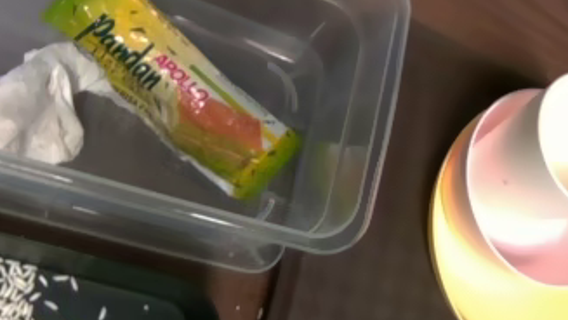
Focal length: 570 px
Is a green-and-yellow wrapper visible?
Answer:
Yes
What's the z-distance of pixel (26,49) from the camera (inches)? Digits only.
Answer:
12.0
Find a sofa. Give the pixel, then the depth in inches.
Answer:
No sofa visible
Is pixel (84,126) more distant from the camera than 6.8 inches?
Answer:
Yes
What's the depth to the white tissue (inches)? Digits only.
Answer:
10.4
